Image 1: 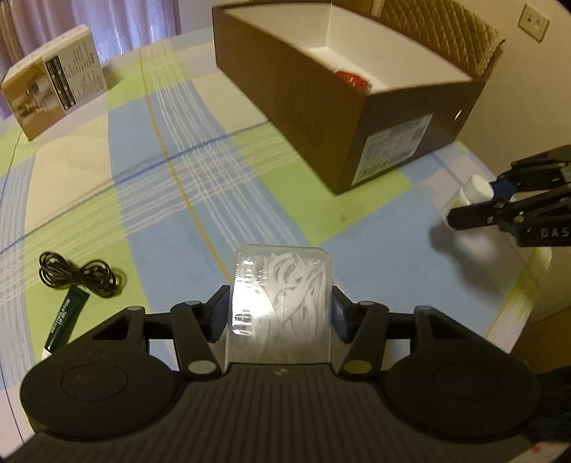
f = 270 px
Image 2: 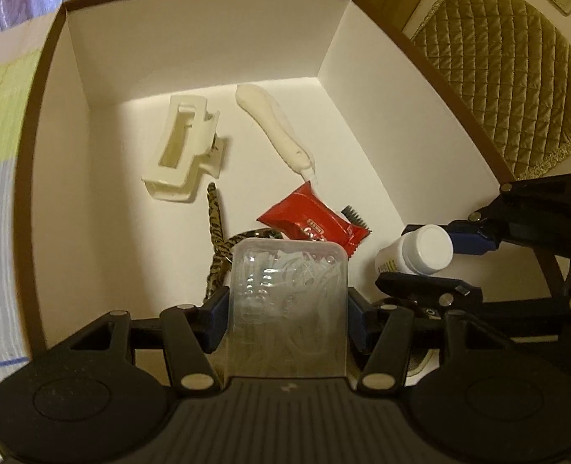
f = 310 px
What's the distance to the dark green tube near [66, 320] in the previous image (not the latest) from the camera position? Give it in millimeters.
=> 166 millimetres
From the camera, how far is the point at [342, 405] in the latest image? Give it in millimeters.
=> 53 millimetres
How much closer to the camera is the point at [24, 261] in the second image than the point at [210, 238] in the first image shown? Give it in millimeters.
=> 151 millimetres
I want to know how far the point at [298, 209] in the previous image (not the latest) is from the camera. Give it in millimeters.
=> 251 millimetres
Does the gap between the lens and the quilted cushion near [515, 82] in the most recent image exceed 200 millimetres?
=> yes
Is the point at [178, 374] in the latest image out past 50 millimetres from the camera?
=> yes
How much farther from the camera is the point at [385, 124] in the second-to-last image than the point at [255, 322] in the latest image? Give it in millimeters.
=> 63 millimetres
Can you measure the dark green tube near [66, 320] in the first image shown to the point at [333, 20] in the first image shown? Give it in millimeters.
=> 624 millimetres
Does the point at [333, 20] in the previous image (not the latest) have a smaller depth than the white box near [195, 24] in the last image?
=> no
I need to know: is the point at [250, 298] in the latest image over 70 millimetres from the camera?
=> yes
